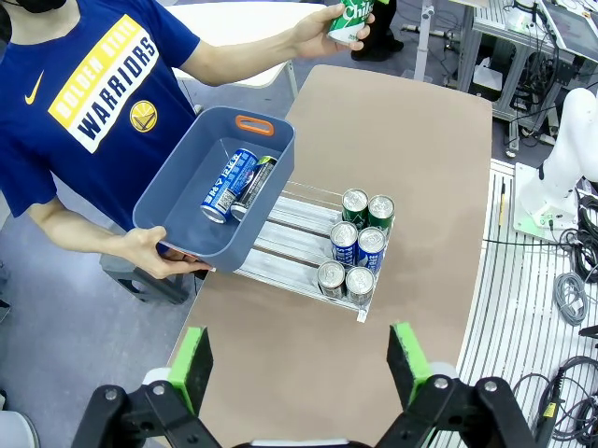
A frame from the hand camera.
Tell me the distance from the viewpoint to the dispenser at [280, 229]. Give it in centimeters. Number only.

79.1

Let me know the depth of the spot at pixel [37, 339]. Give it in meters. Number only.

1.682

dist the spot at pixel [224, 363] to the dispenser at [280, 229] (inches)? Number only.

13.2

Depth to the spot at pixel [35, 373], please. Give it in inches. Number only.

61.8

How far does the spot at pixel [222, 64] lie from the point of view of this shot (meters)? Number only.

0.637

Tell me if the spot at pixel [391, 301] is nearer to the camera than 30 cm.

no

